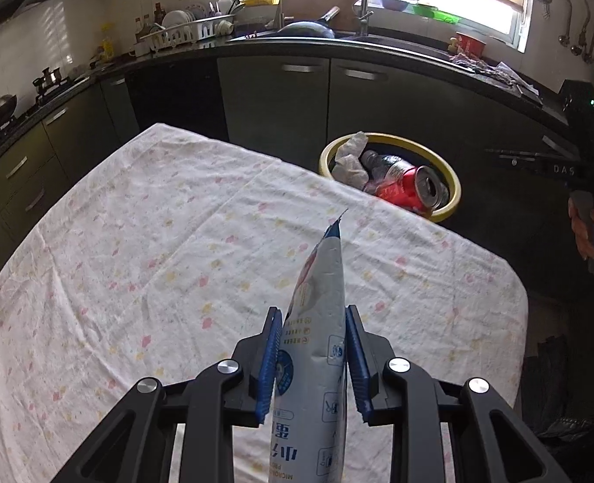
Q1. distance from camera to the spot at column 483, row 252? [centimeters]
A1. 22.9 centimeters

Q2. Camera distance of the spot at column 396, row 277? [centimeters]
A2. 21.5 centimeters

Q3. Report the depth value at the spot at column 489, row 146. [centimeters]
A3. 59.0 centimeters

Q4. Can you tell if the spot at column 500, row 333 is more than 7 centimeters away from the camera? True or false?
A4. true

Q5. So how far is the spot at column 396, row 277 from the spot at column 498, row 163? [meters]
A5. 0.161 meters

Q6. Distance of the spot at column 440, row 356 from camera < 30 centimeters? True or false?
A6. true

